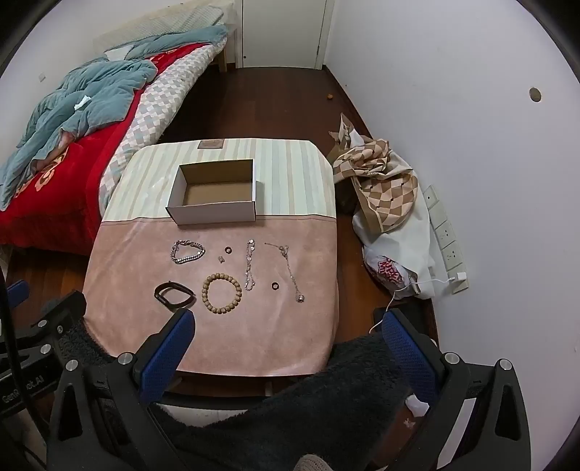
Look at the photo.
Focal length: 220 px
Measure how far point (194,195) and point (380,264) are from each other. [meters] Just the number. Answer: 0.679
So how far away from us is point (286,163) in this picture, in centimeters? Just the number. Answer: 55.5
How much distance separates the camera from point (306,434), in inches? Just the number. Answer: 9.0
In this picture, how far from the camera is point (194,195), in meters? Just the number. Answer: 0.489
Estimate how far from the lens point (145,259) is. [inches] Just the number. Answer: 16.3
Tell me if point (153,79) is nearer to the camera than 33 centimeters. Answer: no
